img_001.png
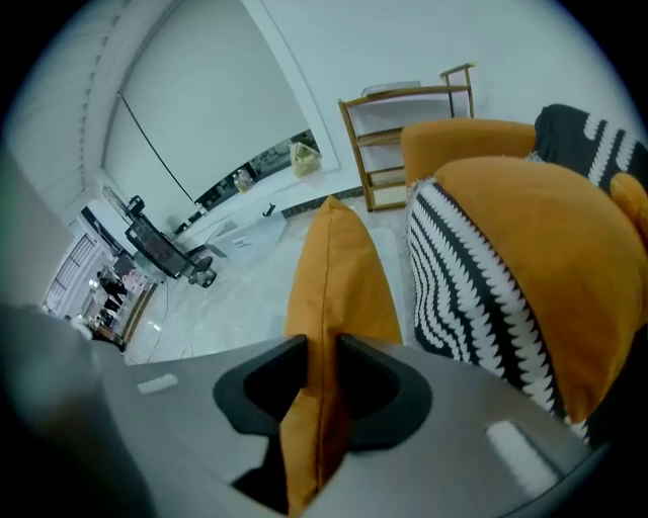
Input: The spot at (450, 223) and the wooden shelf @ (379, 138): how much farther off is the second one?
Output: ~0.394m
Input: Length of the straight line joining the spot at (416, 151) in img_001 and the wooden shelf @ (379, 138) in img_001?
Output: ~0.452m
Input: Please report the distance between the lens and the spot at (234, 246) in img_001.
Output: ~1.182m
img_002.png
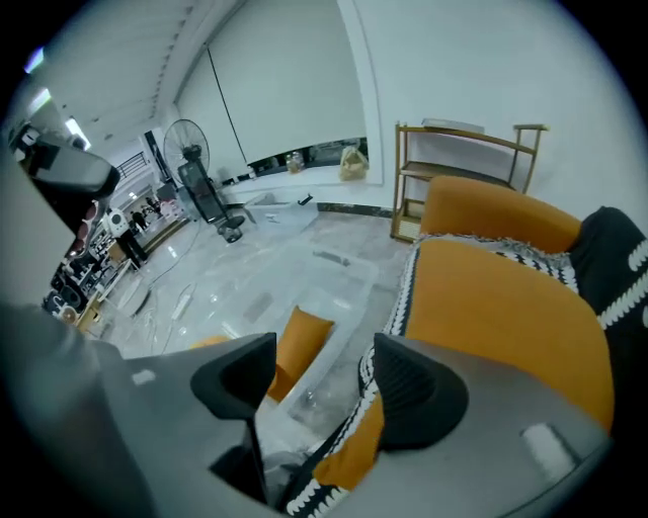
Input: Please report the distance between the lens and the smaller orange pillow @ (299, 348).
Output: ~0.487m
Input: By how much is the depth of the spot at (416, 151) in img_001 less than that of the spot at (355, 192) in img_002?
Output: 0.845m
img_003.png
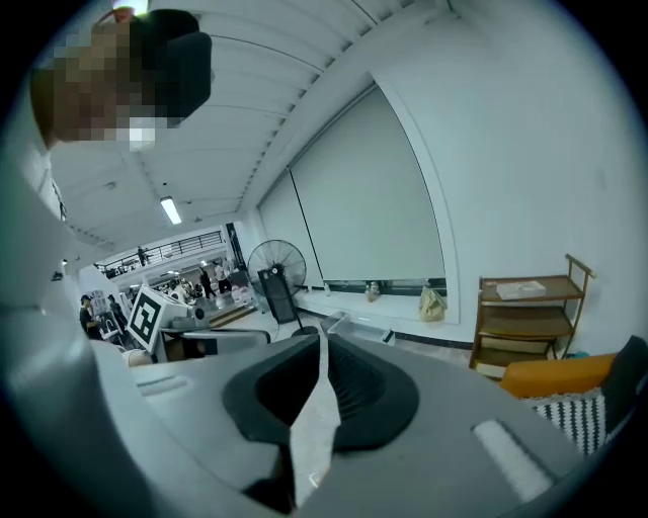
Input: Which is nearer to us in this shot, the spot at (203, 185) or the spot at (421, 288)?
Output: The spot at (421, 288)
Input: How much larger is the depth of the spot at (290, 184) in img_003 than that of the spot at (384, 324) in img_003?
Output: ~0.827m
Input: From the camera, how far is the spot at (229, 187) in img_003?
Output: ~2.622m
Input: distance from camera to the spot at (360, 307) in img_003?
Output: ~1.762m
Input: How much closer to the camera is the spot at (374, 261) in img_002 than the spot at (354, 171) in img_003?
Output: 0.587m
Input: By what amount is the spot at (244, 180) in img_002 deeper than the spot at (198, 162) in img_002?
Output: ~0.774m
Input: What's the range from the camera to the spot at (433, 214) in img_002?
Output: ~0.394m
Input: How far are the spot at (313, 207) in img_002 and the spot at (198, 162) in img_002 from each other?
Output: ~1.558m
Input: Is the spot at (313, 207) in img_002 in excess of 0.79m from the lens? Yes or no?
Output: Yes
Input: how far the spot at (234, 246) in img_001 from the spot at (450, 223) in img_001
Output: ~1.366m
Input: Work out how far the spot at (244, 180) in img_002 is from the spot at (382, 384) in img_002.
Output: ~2.763m
